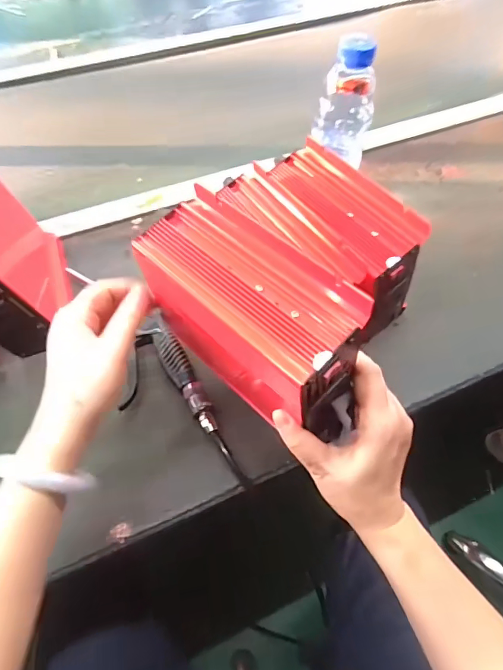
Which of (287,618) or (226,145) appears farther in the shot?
(287,618)

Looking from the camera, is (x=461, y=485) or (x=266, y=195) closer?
(x=266, y=195)

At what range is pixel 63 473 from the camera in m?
0.321

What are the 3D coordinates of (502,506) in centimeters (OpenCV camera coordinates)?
(62.8, 43.0, 112.9)

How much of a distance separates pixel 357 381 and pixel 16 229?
439mm

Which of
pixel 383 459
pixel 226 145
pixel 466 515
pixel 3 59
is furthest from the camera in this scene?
pixel 466 515

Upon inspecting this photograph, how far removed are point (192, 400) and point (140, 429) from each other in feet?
0.199

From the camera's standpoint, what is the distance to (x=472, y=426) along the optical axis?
1176 millimetres

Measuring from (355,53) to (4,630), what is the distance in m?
0.583

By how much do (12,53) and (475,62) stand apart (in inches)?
44.02

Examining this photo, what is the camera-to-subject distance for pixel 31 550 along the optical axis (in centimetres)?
30.3

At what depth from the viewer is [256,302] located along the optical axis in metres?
0.293

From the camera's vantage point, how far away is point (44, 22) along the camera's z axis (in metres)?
0.936

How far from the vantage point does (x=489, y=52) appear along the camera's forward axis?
3.798 feet

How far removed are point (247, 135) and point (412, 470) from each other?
949mm

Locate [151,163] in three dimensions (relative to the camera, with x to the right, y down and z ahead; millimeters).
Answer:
(-162, -278, 723)

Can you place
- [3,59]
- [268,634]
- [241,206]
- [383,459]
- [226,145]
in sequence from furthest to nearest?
1. [268,634]
2. [3,59]
3. [226,145]
4. [241,206]
5. [383,459]

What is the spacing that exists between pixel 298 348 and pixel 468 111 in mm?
684

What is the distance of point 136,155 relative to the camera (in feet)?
2.452

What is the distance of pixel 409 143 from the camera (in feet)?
2.466

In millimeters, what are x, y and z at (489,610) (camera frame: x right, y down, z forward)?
(180, 209, 343)

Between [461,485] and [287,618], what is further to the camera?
[461,485]

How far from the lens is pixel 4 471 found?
0.318 m
